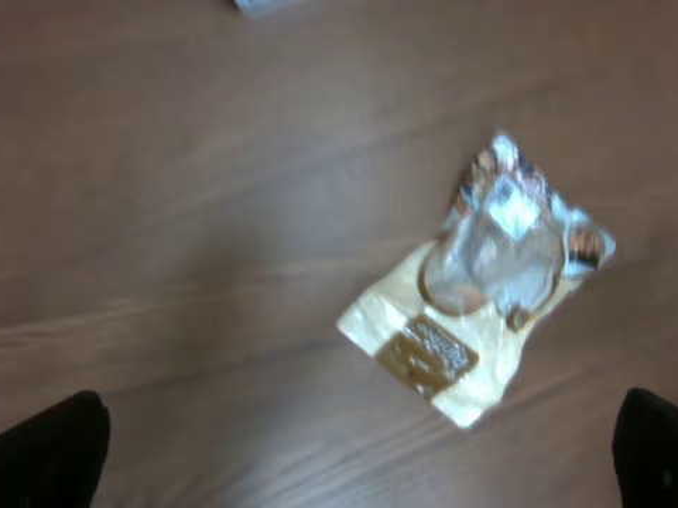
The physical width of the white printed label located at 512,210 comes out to 4.6 centimeters.
